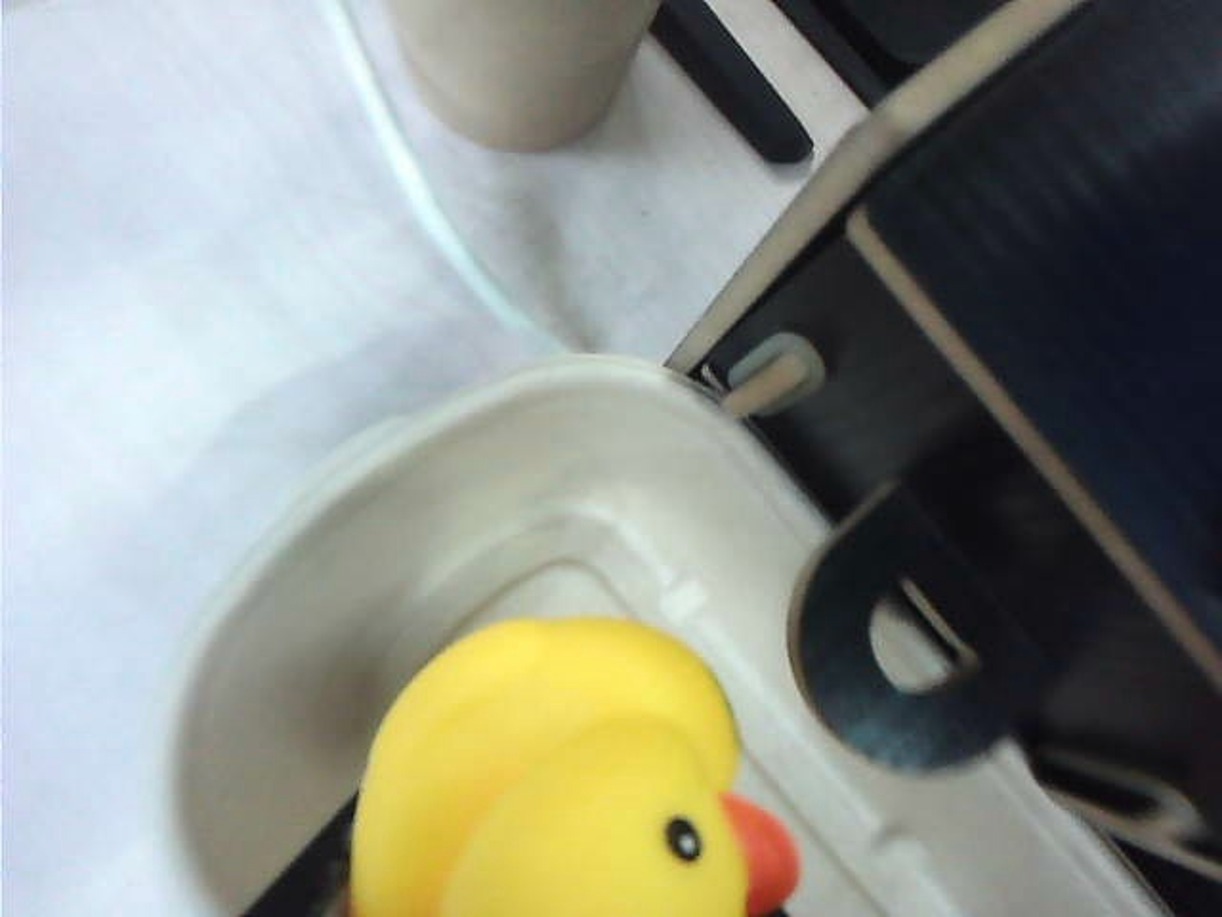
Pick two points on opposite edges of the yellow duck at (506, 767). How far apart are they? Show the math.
Physical span ≈ 3.7 cm
Opposite edges: (367, 767), (736, 767)
Span in pixels = 736 - 367 = 369 px
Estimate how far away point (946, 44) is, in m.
0.220
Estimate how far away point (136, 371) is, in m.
0.182
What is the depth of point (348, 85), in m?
0.200
